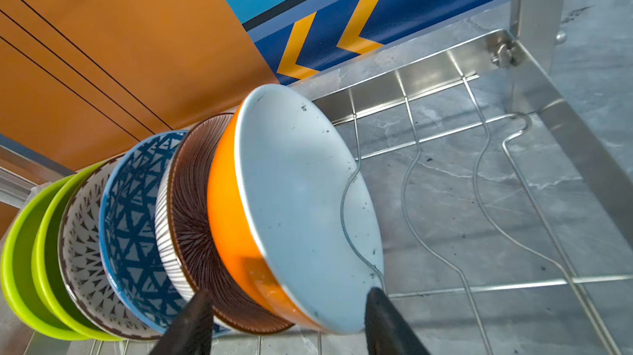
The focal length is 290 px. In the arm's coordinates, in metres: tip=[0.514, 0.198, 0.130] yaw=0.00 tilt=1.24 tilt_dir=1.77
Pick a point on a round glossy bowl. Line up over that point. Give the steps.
Round glossy bowl: at (284, 163)
Where the gripper would land: (305, 312)
Offset right in the image ≈ -0.015 m
Offset up in the image ≈ 0.072 m
Image right, in the arm's axes = (cos(yaw), sin(yaw)) = (cos(0.00), sin(0.00)) = (1.000, 0.000)
Image up, in the arm's axes = (-sin(yaw), cos(yaw)) = (0.000, 1.000)
Move = offset right × image right + offset up × image up = -0.015 × (1.000, 0.000) + 0.072 × (0.000, 1.000) = (-0.015, 0.072) m
Target = tip + move = (0.514, 0.198) + (-0.015, 0.072) = (0.499, 0.270) m
Length of the move = √((-0.015)² + 0.072²) = 0.074 m
Lined up before the move (within 0.02 m)? 0.074 ≥ 0.02, so no
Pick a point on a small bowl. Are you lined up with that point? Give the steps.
Small bowl: at (131, 260)
Where the gripper would land: (305, 312)
Offset right in the image ≈ -0.087 m
Offset up in the image ≈ 0.026 m
Image right, in the arm's axes = (cos(yaw), sin(yaw)) = (cos(0.00), sin(0.00)) = (1.000, 0.000)
Image up, in the arm's axes = (-sin(yaw), cos(yaw)) = (0.000, 1.000)
Move = offset right × image right + offset up × image up = -0.087 × (1.000, 0.000) + 0.026 × (0.000, 1.000) = (-0.087, 0.026) m
Target = tip + move = (0.514, 0.198) + (-0.087, 0.026) = (0.427, 0.224) m
Length of the move = √((-0.087)² + 0.026²) = 0.091 m
Lined up (within 0.02 m)? 0.091 ≥ 0.02, so no
